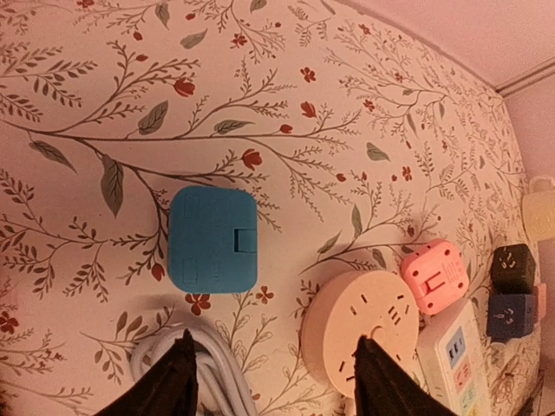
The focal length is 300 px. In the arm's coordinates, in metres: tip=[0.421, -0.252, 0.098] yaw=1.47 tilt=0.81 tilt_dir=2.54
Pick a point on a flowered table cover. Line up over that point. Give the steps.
Flowered table cover: at (370, 151)
Where the gripper would land: (209, 317)
Gap right in the picture ≈ 0.147 m
Gap up in the picture ≈ 0.141 m
Picture right, in the arm's axes = (cos(yaw), sin(yaw)) = (cos(1.47), sin(1.47)) = (0.101, 0.995)
Picture up, in the arm's axes = (-sin(yaw), cos(yaw)) = (-0.995, 0.101)
Move = gap right × picture right + gap up × picture up = 0.147 × (0.101, 0.995) + 0.141 × (-0.995, 0.101) = (-0.125, 0.161) m
New position = tip + move = (0.421, -0.252) + (-0.125, 0.161) = (0.296, -0.091) m
Distance to move = √((-0.125)² + 0.161²) = 0.204 m
Lined up to begin with (within 0.02 m)? 0.204 ≥ 0.02, so no
